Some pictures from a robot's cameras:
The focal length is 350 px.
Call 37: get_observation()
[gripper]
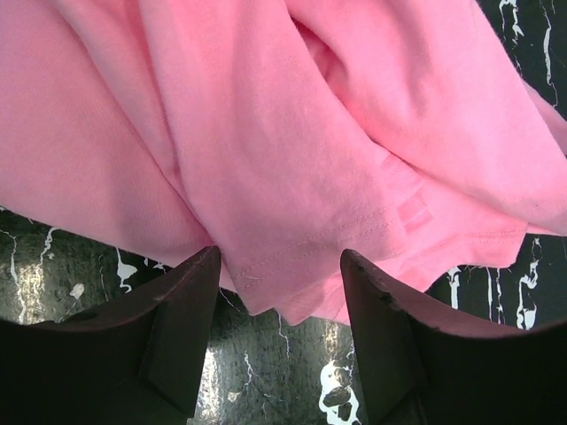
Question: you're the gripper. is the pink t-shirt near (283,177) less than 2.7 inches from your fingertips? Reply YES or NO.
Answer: YES

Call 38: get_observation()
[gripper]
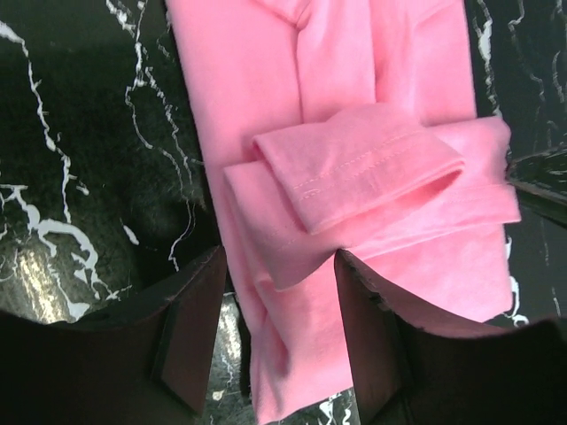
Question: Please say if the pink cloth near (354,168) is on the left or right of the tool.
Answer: right

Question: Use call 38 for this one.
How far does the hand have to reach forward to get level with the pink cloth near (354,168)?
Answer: 1.1 inches

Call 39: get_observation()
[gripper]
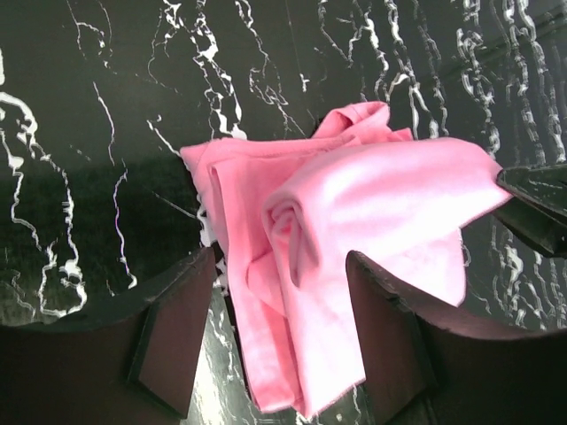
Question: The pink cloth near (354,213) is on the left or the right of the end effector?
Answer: right

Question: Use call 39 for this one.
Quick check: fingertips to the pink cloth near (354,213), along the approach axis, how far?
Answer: 1.7 inches

